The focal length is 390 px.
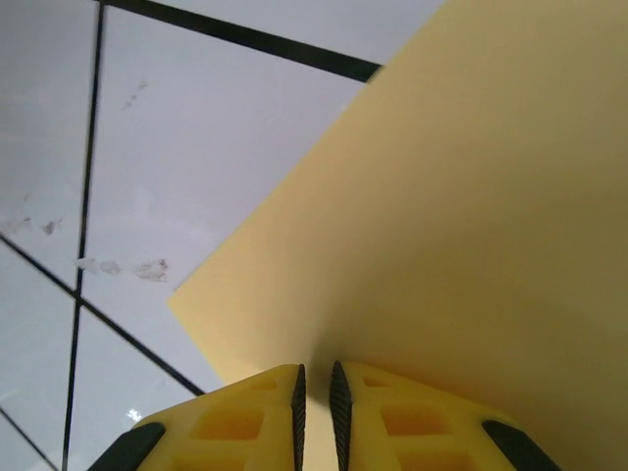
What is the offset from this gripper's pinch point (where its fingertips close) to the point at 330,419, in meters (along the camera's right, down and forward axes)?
(0.002, 0.011, 0.004)

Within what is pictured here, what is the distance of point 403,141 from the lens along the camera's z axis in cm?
7.5

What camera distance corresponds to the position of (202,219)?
10.5 centimetres

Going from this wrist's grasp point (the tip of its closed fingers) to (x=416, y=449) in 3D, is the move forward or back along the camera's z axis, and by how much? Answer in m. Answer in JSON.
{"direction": "back", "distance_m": 0.037}

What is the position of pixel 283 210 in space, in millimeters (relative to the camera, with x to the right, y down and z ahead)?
(-7, -7, 92)

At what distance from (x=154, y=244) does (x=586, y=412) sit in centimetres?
11.2

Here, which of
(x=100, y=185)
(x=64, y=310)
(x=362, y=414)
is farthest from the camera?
(x=64, y=310)

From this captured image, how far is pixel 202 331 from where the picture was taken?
0.372ft

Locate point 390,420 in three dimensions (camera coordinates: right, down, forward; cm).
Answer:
(1.4, 3.3, 7.0)

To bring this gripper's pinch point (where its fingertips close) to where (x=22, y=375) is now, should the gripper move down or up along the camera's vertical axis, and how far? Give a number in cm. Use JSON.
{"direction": "down", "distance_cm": 2.9}

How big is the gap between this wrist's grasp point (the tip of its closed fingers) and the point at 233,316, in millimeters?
31

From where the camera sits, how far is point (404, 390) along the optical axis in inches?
2.89

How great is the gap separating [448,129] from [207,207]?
63 mm

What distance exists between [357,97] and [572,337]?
0.060m

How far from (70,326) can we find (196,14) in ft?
0.406

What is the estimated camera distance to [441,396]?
7.1 cm

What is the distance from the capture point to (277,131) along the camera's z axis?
0.088 m

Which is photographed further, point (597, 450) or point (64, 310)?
point (64, 310)

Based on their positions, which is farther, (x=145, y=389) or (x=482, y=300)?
(x=145, y=389)

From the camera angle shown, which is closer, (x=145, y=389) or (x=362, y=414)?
(x=362, y=414)

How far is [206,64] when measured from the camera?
0.308 feet

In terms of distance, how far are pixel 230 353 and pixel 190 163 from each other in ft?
0.176

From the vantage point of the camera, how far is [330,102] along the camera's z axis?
81 millimetres

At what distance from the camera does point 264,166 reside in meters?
0.092

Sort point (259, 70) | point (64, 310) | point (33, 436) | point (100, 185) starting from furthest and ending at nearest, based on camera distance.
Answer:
point (33, 436), point (64, 310), point (100, 185), point (259, 70)

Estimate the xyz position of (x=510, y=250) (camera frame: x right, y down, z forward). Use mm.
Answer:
(36, 2, 70)

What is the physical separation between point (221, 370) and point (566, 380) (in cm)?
8.6
